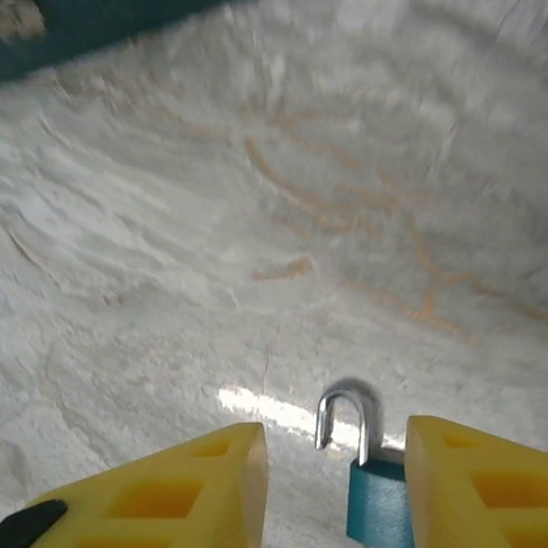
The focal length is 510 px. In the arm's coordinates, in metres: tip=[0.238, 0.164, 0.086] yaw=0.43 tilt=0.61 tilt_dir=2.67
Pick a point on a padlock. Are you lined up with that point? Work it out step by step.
Padlock: pixel (378, 523)
Going straight down, the gripper lands at: (428, 364)
Offset right in the picture ~ -0.014 m
Offset up in the picture ~ -0.049 m
Picture right, in the arm's axes = (cos(yaw), sin(yaw)) = (cos(0.43), sin(0.43)) = (0.909, 0.417)
Picture up, in the arm's axes = (-sin(yaw), cos(yaw)) = (-0.417, 0.909)
Move = offset right * picture right + offset up * picture up = -0.014 * (0.909, 0.417) + (-0.049) * (-0.417, 0.909) = (0.008, -0.050) m
Target = tip + move = (0.238, 0.164) + (0.008, -0.050) = (0.246, 0.114) m
Distance to move = sqrt(0.008**2 + (-0.050)**2) = 0.051 m
Lined up (within 0.02 m)? 0.051 >= 0.02, so no
